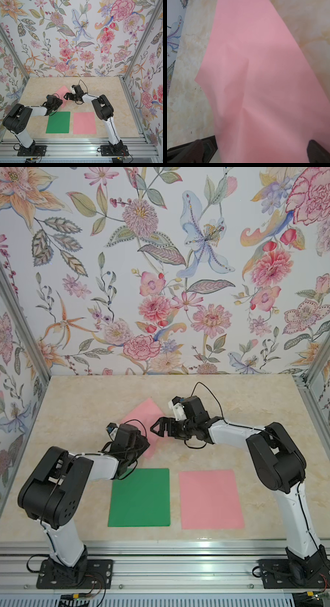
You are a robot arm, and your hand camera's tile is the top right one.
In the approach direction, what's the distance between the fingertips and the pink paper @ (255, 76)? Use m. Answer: 0.06
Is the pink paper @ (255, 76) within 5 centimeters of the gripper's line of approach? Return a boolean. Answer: true
